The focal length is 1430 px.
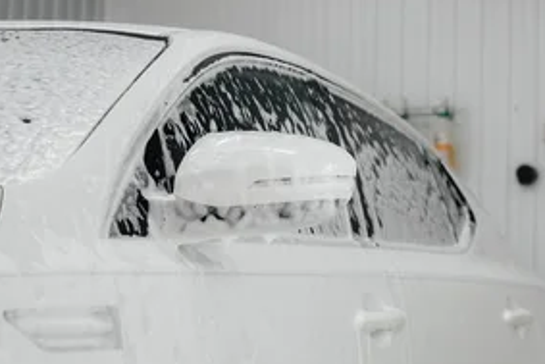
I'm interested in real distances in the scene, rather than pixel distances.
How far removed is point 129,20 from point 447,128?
1571 mm

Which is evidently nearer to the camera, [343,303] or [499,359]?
[343,303]

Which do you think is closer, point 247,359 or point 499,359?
point 247,359

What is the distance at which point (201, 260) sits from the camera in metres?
1.77

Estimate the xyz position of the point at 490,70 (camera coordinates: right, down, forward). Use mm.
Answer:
(926, -475, 6093)

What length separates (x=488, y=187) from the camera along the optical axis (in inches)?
238

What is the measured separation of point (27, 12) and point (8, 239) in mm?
4747

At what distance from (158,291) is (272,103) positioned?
0.79 meters

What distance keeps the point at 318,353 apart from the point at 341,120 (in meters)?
0.76

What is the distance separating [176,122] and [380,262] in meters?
0.52

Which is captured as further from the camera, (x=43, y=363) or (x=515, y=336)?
(x=515, y=336)

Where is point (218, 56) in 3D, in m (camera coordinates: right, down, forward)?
(-0.08, -0.19, 2.22)

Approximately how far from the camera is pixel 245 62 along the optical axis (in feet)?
7.69

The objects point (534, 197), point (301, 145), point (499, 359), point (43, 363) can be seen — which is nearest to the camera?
point (43, 363)

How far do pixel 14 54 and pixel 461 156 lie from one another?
4.20 metres

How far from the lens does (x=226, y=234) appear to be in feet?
5.63

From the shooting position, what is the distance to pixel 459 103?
6109 millimetres

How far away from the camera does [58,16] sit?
6297mm

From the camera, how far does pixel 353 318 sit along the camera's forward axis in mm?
2130

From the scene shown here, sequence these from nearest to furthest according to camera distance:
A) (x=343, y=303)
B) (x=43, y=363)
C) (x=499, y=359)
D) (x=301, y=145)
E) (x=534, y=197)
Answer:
(x=43, y=363) → (x=301, y=145) → (x=343, y=303) → (x=499, y=359) → (x=534, y=197)

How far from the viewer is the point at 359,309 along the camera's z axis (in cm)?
216

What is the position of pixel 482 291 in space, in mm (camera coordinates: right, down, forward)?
(405, 212, 2763)

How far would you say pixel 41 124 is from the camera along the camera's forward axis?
176cm
